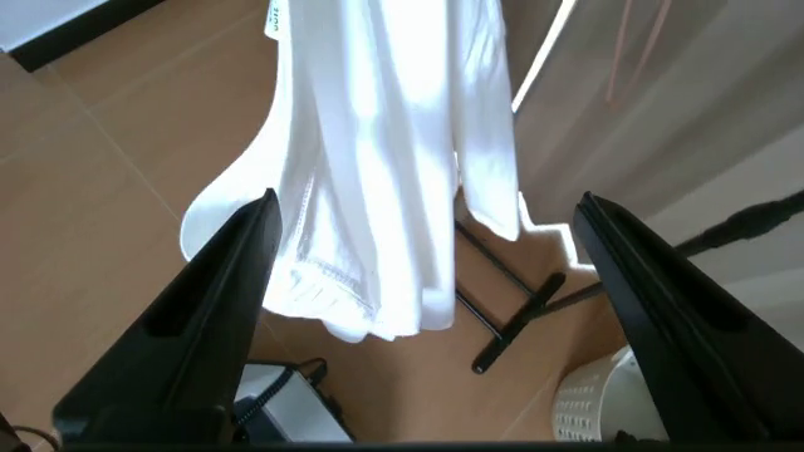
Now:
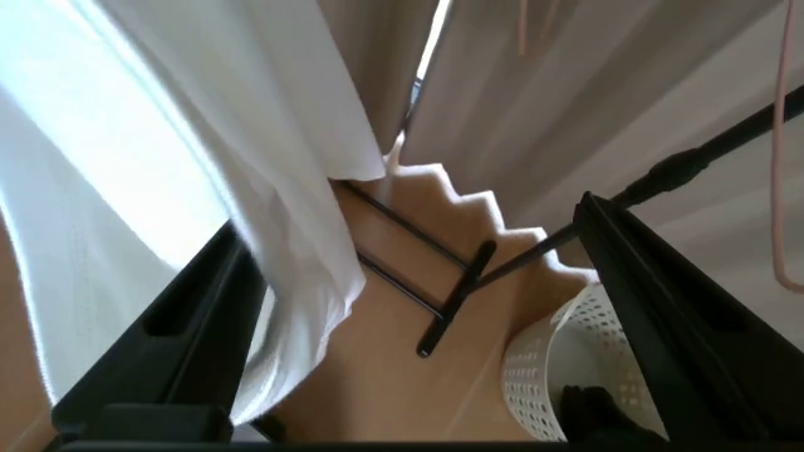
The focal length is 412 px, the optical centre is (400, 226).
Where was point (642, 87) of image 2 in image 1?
[737, 139]
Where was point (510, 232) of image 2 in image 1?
[581, 267]
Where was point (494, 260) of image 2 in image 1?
[561, 291]
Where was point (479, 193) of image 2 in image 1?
[554, 225]
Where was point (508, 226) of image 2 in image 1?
[580, 261]
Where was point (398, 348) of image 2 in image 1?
[454, 360]
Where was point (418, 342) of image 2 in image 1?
[475, 358]
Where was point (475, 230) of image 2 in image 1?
[546, 260]
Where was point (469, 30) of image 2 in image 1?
[566, 70]
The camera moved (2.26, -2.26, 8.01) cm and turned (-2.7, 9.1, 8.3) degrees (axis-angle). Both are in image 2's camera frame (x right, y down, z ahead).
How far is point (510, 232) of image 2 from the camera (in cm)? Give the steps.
Same point in image 1: (581, 267)
Lens distortion: small
Without the rotation = (581, 267) rotated by (2.7, -9.1, -8.3) degrees = (510, 225)
Parallax in y = 225 − 232 = -7 px, too small to triangulate
Depth by eye ≈ 131.2 cm
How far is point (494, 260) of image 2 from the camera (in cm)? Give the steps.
Same point in image 1: (561, 291)
Lens distortion: small
Without the rotation = (561, 291) rotated by (2.7, -9.1, -8.3) degrees = (495, 251)
Parallax in y = 251 − 260 = -9 px, too small to triangulate
Depth by eye ≈ 127.5 cm
